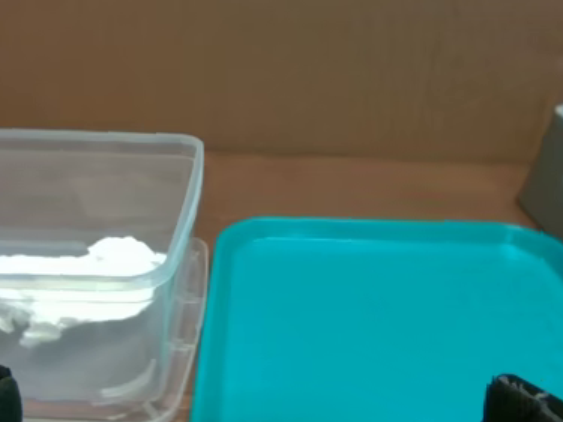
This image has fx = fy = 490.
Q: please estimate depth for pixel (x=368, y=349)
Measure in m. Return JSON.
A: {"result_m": 0.328}
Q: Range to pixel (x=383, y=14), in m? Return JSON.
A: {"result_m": 0.544}
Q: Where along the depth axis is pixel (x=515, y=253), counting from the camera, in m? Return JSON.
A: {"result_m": 0.443}
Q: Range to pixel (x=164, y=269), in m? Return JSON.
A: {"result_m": 0.227}
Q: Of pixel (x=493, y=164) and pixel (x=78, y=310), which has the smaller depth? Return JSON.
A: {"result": "pixel (x=78, y=310)"}
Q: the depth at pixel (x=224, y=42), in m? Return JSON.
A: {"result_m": 0.555}
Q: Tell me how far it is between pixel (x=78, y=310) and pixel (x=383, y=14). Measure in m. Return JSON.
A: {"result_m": 0.443}
